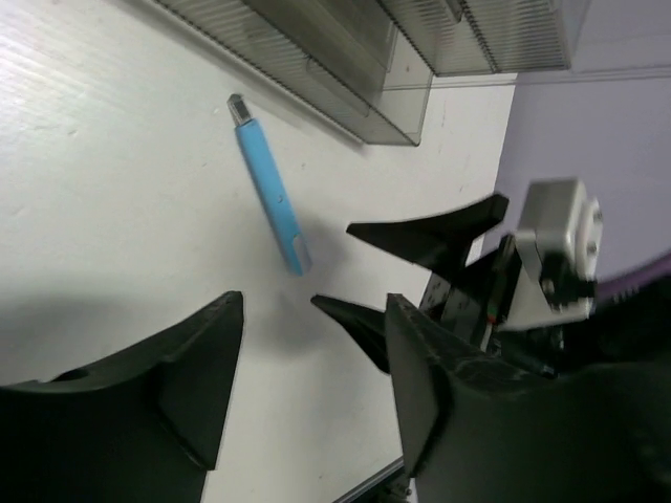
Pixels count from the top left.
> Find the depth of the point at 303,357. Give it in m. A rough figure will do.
Around 0.37 meters.
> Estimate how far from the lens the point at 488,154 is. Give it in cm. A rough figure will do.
The camera is 68 centimeters from the point at 488,154.
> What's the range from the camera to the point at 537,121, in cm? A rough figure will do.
75 centimeters from the camera.
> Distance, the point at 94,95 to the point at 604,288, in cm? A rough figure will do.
roughly 29 centimeters
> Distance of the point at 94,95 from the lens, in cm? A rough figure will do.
Roughly 20 centimeters from the viewpoint.
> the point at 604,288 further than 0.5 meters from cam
Nope.
